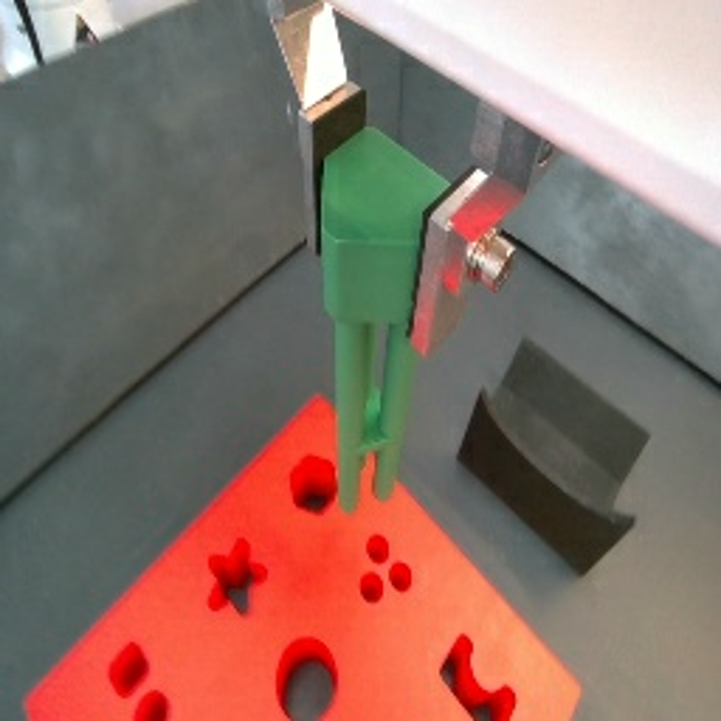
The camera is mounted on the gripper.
For this image, determine the depth of the red board near (170, 635). 26.3 cm.
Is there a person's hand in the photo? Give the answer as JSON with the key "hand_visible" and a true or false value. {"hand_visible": false}
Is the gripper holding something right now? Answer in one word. Yes
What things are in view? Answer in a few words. Gripper jaws, green pronged piece, red board with holes, dark curved block
